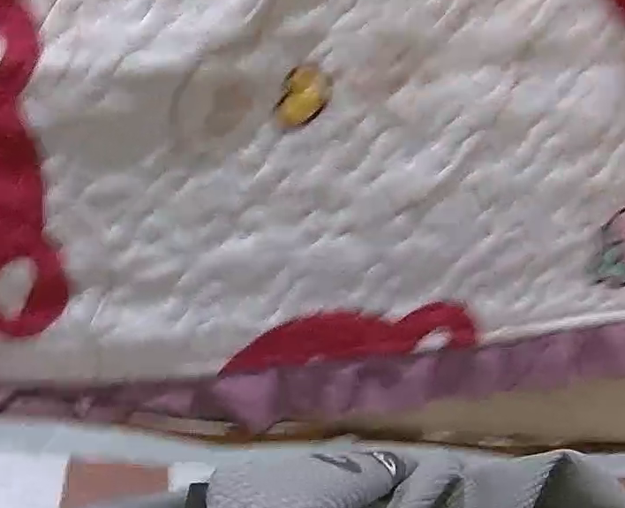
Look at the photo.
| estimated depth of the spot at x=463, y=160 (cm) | 44.4 |
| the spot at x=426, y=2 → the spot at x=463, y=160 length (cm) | 10.9 |
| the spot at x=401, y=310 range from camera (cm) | 46.8 |
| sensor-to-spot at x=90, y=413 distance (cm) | 44.8 |
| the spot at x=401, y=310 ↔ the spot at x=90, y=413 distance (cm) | 23.6 |
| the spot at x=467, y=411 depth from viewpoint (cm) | 50.7 |
